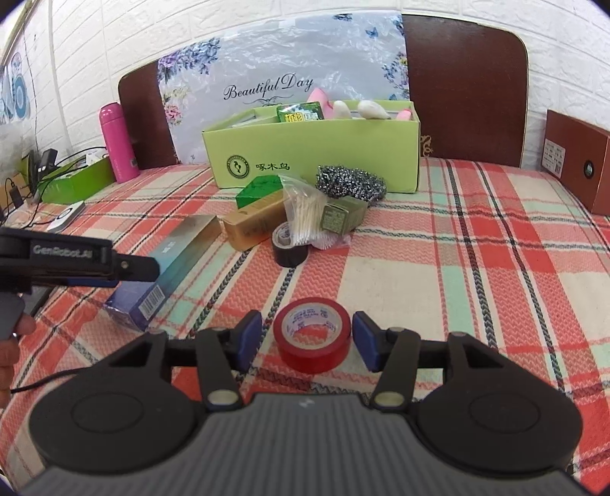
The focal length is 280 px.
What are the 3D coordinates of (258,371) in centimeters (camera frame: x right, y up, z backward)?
(-2.9, -7.4, -15.9)

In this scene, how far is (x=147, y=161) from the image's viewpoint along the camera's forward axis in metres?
0.60

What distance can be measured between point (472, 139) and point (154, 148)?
0.66m

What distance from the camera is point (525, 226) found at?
9.45 inches

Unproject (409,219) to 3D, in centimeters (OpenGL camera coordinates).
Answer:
(10.6, 2.9, -27.7)

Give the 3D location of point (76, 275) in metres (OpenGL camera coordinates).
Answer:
(-0.122, -0.014, -0.113)

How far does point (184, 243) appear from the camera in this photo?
0.25m

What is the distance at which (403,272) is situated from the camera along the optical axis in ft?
0.71

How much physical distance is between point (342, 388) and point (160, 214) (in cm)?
33.4

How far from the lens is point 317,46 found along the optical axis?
370 millimetres

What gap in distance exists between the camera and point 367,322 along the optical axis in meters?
0.12

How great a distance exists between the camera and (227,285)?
0.23 metres

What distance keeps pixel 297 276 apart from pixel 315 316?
8.0cm

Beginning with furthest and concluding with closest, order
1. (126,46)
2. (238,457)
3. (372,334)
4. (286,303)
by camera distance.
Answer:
1. (126,46)
2. (286,303)
3. (372,334)
4. (238,457)

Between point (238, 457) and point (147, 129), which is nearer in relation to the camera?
point (238, 457)

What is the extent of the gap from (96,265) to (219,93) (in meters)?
0.46

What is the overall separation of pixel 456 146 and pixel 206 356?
1.548 feet

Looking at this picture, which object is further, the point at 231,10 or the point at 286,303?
the point at 231,10

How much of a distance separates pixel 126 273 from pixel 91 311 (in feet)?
0.39

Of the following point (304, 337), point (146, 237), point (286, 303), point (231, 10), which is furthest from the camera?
point (231, 10)

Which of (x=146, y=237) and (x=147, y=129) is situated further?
(x=147, y=129)

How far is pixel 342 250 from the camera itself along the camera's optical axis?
0.25 m

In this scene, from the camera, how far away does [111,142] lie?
50.8 centimetres
